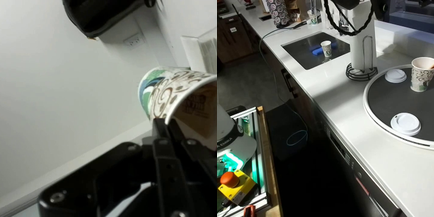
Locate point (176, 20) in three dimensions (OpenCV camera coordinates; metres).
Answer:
(0.321, -0.410, 1.016)

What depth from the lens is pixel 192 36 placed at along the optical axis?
0.536 metres

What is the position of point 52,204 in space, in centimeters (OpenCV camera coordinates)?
(-2.0, 3.5, 8.2)

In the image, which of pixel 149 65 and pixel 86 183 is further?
pixel 149 65

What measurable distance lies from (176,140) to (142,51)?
1.266 meters

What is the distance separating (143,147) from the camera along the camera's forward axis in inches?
5.06

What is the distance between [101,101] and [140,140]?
1.158 ft

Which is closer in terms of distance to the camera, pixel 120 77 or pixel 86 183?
pixel 86 183

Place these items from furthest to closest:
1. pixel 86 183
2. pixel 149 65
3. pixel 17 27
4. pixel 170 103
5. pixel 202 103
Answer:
1. pixel 149 65
2. pixel 17 27
3. pixel 202 103
4. pixel 170 103
5. pixel 86 183

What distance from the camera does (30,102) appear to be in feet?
4.369

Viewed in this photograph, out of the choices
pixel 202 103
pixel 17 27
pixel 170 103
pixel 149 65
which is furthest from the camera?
pixel 149 65

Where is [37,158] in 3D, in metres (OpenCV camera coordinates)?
(-0.439, 0.306, 1.398)

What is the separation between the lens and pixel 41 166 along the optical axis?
55.49 inches

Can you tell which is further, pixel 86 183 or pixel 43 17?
pixel 43 17

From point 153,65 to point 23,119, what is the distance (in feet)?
2.800

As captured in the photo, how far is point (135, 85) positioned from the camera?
137.0 cm

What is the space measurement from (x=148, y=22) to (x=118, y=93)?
454mm

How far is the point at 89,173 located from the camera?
0.099 meters

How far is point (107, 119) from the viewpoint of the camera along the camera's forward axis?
1387 mm

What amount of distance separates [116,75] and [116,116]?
257mm

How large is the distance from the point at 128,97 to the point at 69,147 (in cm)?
48.4

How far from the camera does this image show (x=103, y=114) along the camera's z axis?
1380 mm

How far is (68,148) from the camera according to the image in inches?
54.99
